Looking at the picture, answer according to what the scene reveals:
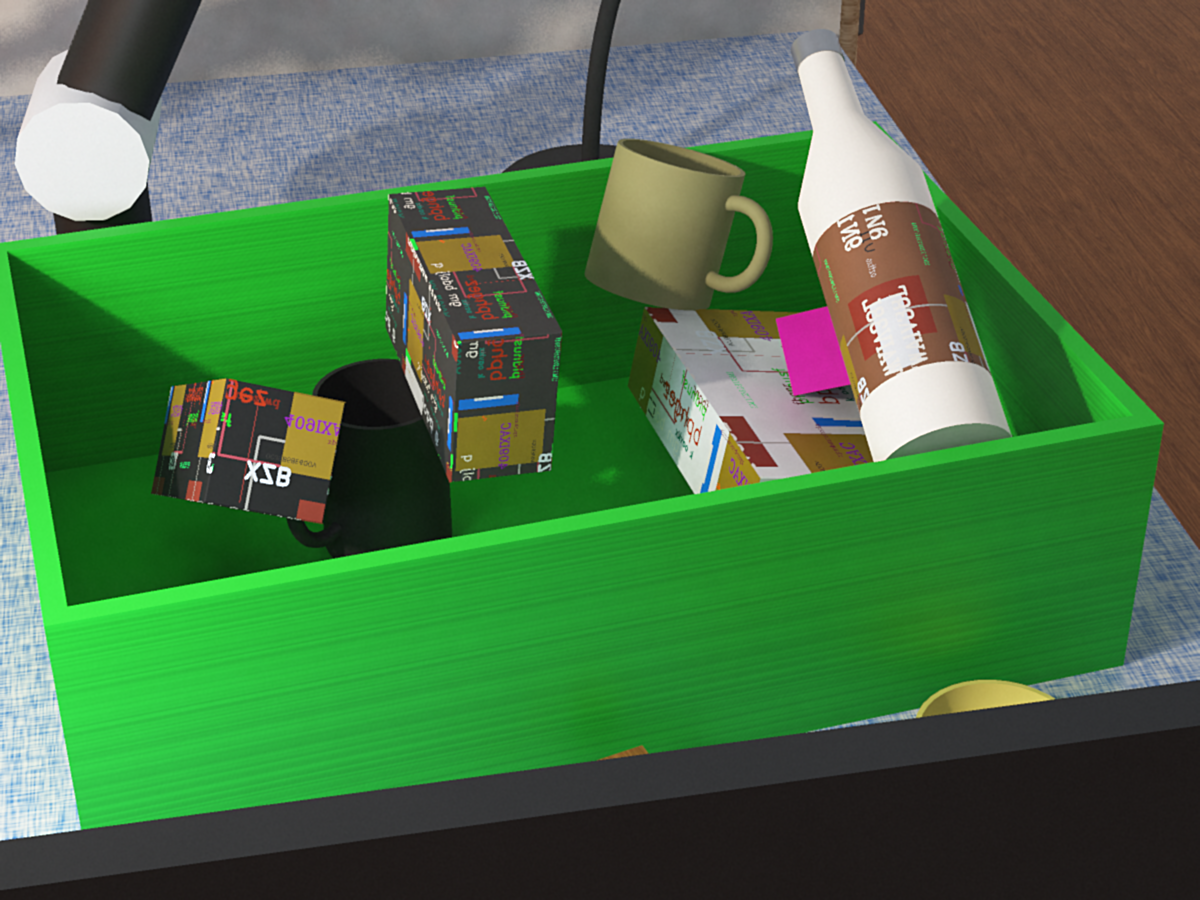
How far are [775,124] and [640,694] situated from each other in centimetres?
83.6

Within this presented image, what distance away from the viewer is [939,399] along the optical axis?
1.182m

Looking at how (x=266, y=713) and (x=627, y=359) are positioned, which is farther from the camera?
(x=627, y=359)

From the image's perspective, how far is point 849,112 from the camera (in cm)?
130.6

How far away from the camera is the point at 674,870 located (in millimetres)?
650

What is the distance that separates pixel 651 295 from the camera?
139.1cm

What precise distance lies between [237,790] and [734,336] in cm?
44.2

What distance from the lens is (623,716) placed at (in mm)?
1193

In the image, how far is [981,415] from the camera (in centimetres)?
118.1

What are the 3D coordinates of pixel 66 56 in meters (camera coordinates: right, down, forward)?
(-0.347, -0.256, 1.427)

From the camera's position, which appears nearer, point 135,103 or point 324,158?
point 135,103

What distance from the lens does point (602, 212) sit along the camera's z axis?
4.621 ft

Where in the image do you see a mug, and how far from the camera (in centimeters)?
[379,467], 131.6 centimeters

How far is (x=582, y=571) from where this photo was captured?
1.130 m

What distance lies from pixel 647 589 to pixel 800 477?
0.100 meters

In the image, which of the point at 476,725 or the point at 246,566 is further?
the point at 246,566

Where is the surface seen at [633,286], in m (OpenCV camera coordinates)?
(0.021, -0.104, 1.391)

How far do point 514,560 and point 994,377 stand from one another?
0.398m
